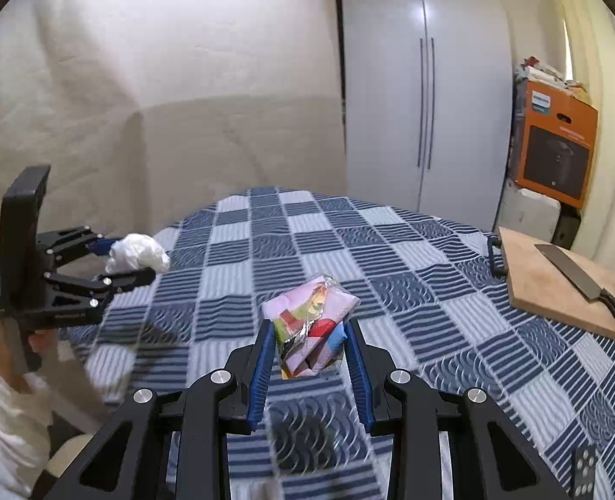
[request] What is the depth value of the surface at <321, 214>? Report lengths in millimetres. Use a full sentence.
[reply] By my estimate, the surface at <321, 214> is 548 mm from the camera.
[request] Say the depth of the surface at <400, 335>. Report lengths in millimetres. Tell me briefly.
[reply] The surface at <400, 335> is at a depth of 269 mm.
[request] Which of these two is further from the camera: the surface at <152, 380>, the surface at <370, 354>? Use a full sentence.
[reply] Of the surface at <152, 380> and the surface at <370, 354>, the one sitting further away is the surface at <152, 380>.
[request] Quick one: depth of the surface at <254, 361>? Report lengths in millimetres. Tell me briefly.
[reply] The surface at <254, 361> sits 83 mm from the camera.
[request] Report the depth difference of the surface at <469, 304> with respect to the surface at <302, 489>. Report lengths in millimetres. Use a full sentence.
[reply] Seen from the camera, the surface at <469, 304> lies further off than the surface at <302, 489> by about 165 mm.
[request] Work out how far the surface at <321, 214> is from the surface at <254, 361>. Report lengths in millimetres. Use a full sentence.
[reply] Taking depth into account, the surface at <321, 214> and the surface at <254, 361> are 480 mm apart.
